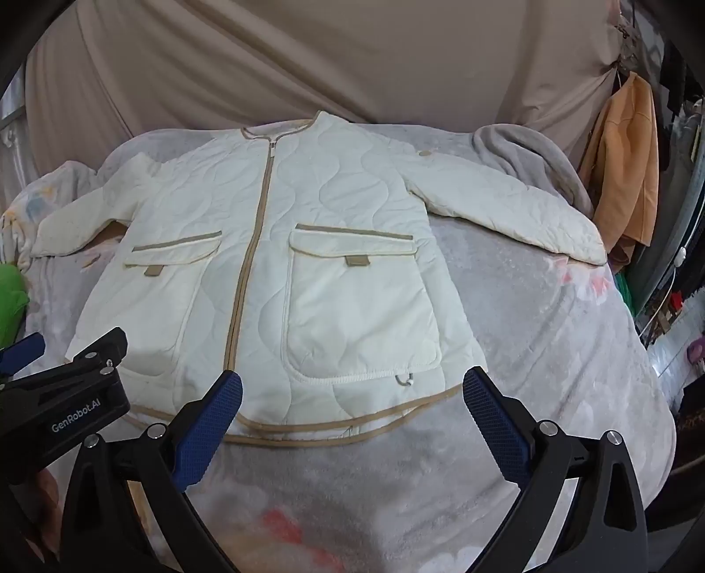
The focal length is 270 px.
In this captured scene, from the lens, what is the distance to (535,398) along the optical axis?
0.810 feet

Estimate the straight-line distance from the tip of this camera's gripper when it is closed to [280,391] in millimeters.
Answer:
127

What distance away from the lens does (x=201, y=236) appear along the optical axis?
1.092 ft

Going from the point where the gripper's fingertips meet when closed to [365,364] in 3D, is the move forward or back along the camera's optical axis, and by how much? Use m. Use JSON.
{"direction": "forward", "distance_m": 0.117}

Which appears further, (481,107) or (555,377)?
(481,107)

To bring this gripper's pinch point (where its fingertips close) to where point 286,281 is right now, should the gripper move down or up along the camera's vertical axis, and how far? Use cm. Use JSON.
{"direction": "up", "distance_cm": 5.4}

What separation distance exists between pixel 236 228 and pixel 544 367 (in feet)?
1.482

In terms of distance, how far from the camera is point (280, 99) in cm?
47.3

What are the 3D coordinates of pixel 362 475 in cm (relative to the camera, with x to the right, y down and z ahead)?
(0.7, 15.4, 19.8)

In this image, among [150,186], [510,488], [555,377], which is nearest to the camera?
[510,488]

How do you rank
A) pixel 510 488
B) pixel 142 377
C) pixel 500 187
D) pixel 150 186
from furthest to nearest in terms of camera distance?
1. pixel 500 187
2. pixel 150 186
3. pixel 142 377
4. pixel 510 488

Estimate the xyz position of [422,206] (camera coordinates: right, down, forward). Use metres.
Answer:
(0.108, -0.144, 0.408)

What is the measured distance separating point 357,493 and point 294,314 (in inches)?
7.16

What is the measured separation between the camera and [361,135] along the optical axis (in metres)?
0.468

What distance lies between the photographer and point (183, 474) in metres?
0.050

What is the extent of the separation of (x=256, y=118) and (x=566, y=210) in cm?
73.7

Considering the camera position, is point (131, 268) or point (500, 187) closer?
point (131, 268)

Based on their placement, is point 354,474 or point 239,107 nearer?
point 354,474

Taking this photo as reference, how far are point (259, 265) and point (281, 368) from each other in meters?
0.135

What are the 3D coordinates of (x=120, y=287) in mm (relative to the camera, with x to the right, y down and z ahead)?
(-308, -13, 259)

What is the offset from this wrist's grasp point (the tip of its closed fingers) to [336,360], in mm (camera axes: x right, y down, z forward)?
(-17, 21, 114)

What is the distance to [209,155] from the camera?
1.414ft

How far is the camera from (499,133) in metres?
0.483

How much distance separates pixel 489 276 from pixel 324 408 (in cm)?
28.5

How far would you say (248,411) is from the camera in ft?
0.687

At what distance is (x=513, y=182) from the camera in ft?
1.535

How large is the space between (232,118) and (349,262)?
19.99 inches
